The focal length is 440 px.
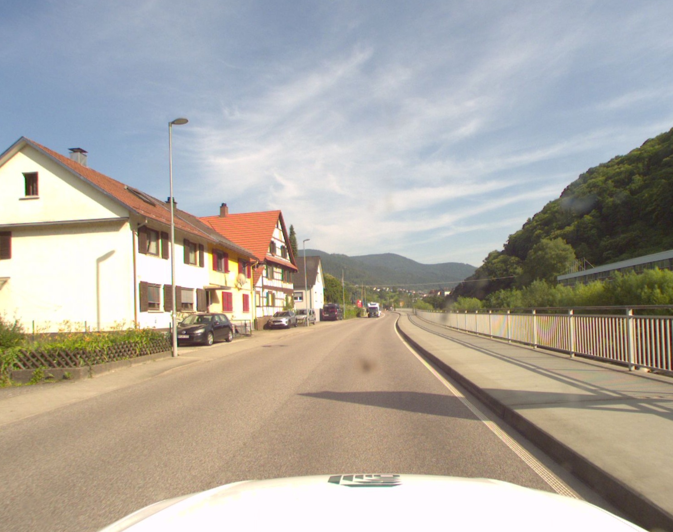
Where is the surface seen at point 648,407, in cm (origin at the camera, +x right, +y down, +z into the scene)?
(384, 172, 508)

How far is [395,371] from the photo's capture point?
10.9 meters

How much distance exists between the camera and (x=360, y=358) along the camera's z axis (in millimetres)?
13930

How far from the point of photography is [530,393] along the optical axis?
21.3ft

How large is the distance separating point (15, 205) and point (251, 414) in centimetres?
1921

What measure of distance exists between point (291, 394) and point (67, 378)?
5844 millimetres

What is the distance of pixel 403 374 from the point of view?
406 inches

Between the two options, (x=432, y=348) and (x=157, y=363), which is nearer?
(x=157, y=363)

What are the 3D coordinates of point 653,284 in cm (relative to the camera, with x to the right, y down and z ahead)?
(4024, 233, 5376)

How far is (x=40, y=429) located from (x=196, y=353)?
34.1 feet

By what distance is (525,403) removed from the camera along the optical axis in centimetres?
584

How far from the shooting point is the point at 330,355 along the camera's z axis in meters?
15.6

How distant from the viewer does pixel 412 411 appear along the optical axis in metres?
6.33

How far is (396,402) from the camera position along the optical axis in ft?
23.4

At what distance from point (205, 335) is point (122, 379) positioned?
8.89m

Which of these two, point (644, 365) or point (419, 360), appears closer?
point (644, 365)

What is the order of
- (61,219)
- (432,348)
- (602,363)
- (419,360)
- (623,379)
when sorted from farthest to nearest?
1. (61,219)
2. (432,348)
3. (419,360)
4. (602,363)
5. (623,379)

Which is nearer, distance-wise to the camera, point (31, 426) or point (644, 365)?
point (31, 426)

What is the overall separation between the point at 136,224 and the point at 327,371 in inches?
512

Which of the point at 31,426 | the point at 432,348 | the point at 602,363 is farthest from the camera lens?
the point at 432,348

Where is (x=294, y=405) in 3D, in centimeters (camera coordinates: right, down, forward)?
(-67, 226, 705)

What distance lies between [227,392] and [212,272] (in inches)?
776

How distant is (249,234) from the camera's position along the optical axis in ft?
138
